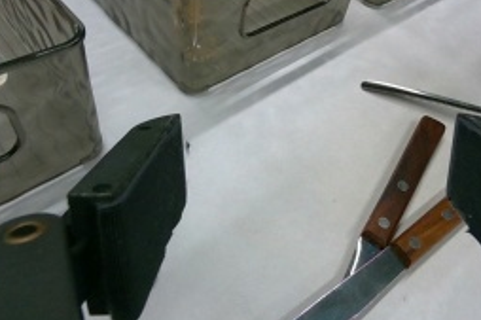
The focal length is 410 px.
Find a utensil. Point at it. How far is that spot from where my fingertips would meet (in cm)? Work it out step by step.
Where the fingertips would meet: pixel (320, 139), depth ≈ 11.4 cm
Utensil: pixel (322, 319), depth ≈ 16.8 cm
Forward = object depth − fingertip depth = 16.8 − 11.4 = 5.4 cm
Right of the fingertips ≈ 0.6 cm
Down from the fingertips ≈ 7.8 cm
Total distance = √(forward² + right² + down²) = √(5.4² + 0.6² + 7.8²) = 9.5 cm
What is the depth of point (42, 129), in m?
0.168
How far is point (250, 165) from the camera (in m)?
0.221
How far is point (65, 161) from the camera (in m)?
0.191
